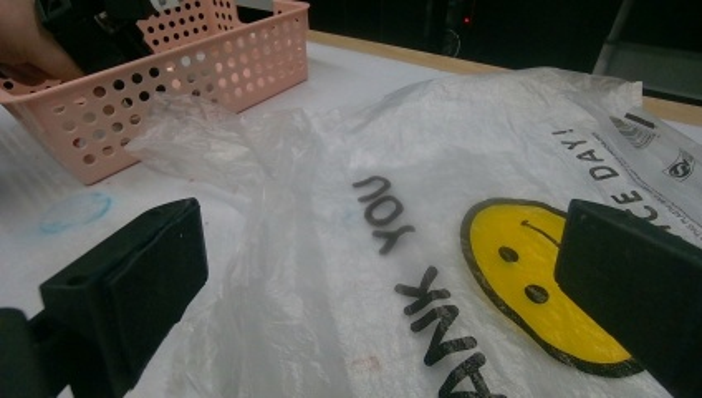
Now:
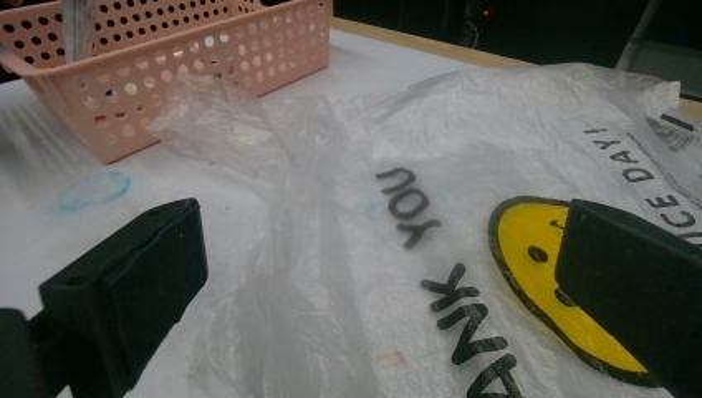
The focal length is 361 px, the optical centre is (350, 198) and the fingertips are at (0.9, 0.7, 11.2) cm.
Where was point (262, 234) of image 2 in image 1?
[238, 247]
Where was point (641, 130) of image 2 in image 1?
[606, 129]
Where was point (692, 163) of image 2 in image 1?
[655, 159]
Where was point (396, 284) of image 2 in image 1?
[371, 290]
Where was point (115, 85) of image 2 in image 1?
[92, 108]
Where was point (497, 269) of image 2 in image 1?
[468, 270]
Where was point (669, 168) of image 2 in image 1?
[633, 165]
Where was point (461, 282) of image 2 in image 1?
[432, 285]
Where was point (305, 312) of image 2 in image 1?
[280, 321]
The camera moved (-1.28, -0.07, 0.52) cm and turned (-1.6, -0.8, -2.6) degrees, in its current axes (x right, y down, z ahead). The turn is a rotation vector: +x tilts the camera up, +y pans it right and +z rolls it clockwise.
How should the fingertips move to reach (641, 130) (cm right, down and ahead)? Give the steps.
Same point in image 1: (606, 129)
Lens distortion: small
Without the rotation = (606, 129) rotated by (1.6, 0.8, 2.6) degrees = (618, 130)
Parallax in x = 618 − 641 = -23 px
Pixels from centre = 618 − 350 = 268 px
Depth = (focal length × move right − pixels from centre × move ahead) ÷ parallax = (361 × (-1.28) − 268 × 0.52) ÷ (-23) = (-462.08 − 139.36) ÷ (-23) = -601.44 ÷ (-23) = 26.1 cm
Right of the camera ≈ 21.3 cm
Down from the camera ≈ -5.0 cm
Offset = (right, down, depth) − fingertips = (21.3, -5.0, 26.1) − (0.9, 0.7, 11.2) = (20.4, -5.7, 14.9) cm
Between the fingers? no
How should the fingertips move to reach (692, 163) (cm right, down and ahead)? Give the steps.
Same point in image 1: (655, 159)
Lens distortion: small
Without the rotation = (655, 159) rotated by (1.6, 0.8, 2.6) degrees = (666, 162)
Parallax in x = 666 − 692 = -26 px
Pixels from centre = 666 − 350 = 316 px
Depth = (focal length × move right − pixels from centre × move ahead) ÷ parallax = (361 × (-1.28) − 316 × 0.52) ÷ (-26) = (-462.08 − 164.32) ÷ (-26) = -626.4 ÷ (-26) = 24.1 cm
Right of the camera ≈ 23.1 cm
Down from the camera ≈ -2.4 cm
Offset = (right, down, depth) − fingertips = (23.1, -2.4, 24.1) − (0.9, 0.7, 11.2) = (22.2, -3.1, 12.9) cm
Between the fingers? no
